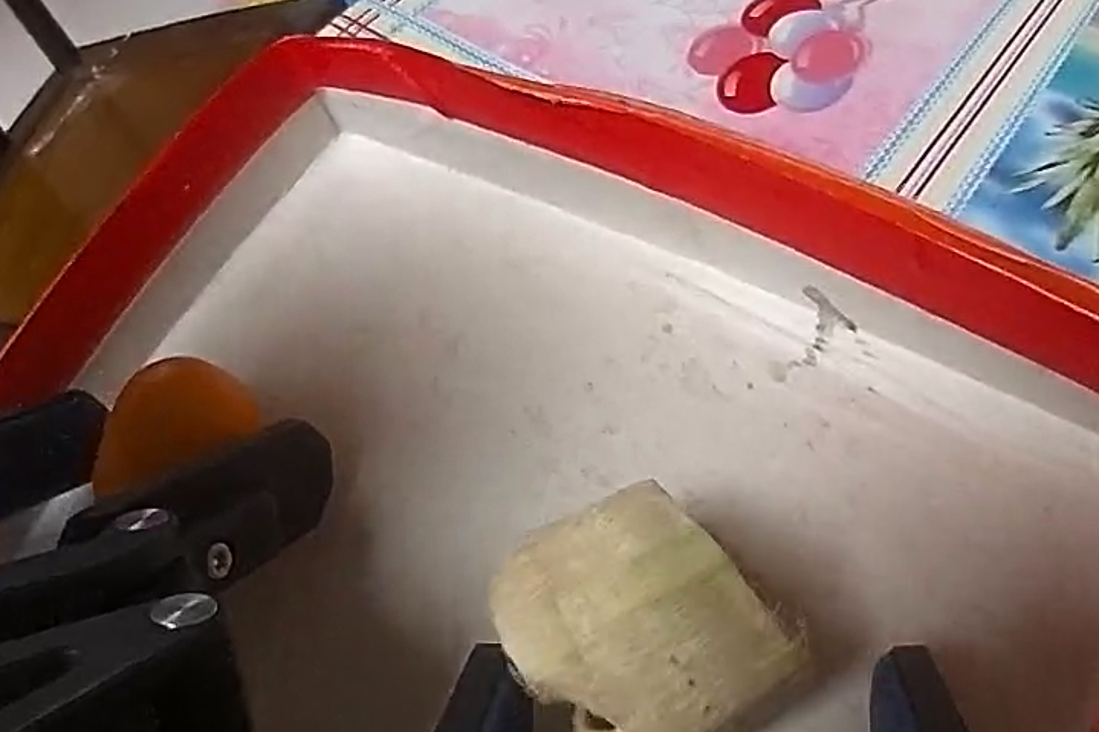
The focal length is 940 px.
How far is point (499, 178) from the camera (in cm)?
18.0
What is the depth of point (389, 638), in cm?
14.1
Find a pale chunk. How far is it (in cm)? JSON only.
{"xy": [645, 667], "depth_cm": 10.4}
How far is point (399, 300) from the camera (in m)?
0.173
